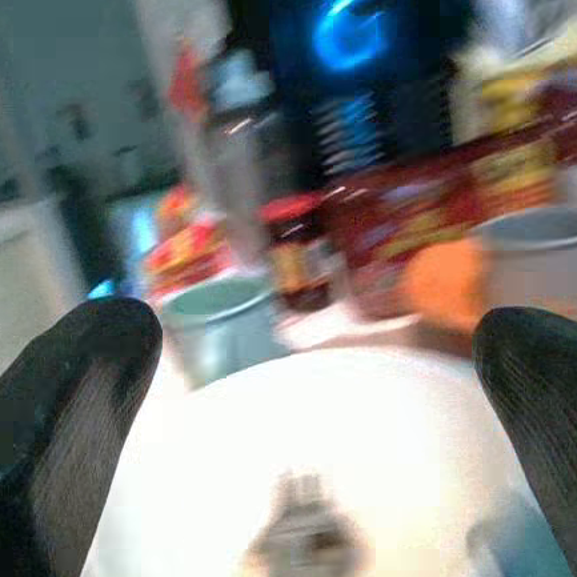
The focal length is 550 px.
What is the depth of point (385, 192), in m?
0.445
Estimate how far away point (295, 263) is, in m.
0.510
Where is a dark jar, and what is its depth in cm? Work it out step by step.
Pixel: (291, 219)
Endpoints: (288, 198), (309, 310)
Apparent size = sqrt((309 - 288)**2 + (310 - 198)**2) = 114 px
Actual size ~ 10.9 cm
Depth = focal length * actual size / apparent size = 550 * 10.9 / 114 = 52.6 cm
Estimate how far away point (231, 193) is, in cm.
56.1
